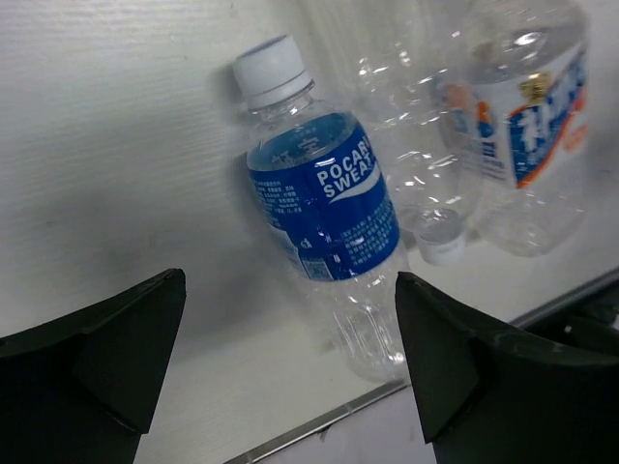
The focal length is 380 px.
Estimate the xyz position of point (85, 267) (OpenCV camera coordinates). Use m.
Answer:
(-0.113, 0.016, 0.196)

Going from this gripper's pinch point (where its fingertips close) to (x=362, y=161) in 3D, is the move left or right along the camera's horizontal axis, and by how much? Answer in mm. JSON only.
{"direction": "right", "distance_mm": 33}

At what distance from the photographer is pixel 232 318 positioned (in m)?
0.248

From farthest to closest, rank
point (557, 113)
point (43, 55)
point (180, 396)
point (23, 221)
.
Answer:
point (180, 396), point (557, 113), point (23, 221), point (43, 55)

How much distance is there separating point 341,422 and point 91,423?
0.964 ft

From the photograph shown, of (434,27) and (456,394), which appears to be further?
(434,27)

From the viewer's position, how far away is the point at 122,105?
0.175m

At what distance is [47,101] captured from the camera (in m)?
0.162

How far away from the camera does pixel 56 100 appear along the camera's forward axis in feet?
0.536

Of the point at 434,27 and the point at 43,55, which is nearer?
the point at 43,55

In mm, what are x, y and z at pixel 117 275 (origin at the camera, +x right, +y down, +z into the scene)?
(-100, 22, 205)

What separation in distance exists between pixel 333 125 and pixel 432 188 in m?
0.136

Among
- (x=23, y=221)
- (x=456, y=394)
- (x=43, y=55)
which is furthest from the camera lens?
(x=23, y=221)

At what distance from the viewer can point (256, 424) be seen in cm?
29.8

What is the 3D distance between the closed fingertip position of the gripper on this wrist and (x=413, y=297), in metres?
0.049

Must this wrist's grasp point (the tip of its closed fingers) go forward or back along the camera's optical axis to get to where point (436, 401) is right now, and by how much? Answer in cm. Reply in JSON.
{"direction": "back", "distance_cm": 4.6}

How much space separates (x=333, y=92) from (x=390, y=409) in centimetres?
29.7

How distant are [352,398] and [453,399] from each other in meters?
0.268

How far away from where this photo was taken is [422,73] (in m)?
0.237

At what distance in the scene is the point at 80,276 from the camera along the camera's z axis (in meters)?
0.197

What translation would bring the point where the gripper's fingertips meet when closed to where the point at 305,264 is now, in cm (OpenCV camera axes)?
(0.7, -0.2, 4.7)

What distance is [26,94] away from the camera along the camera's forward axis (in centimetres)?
15.8

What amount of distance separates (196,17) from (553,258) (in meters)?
0.398

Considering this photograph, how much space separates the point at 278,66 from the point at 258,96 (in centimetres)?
1.5

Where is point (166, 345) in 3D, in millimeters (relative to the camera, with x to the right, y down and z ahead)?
(-48, 39, 133)

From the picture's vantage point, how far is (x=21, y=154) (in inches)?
6.51

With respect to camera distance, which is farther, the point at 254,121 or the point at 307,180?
the point at 254,121
